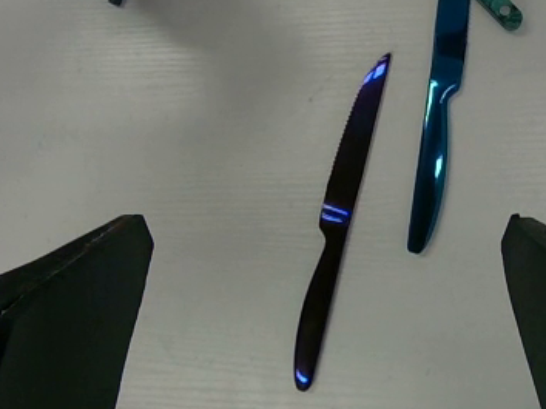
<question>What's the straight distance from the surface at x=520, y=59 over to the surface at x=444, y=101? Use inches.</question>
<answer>The surface at x=444, y=101 lies at a distance from the surface at x=520, y=59 of about 2.0 in.</answer>
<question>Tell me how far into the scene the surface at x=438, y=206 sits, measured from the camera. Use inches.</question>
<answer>Measured from the camera, the surface at x=438, y=206 is 14.1 in away.</answer>
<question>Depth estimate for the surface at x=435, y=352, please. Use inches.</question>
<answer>In camera coordinates, the surface at x=435, y=352 has a depth of 14.3 in.</answer>
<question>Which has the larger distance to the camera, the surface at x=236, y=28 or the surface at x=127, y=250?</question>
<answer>Of the surface at x=236, y=28 and the surface at x=127, y=250, the one sitting further away is the surface at x=236, y=28.</answer>
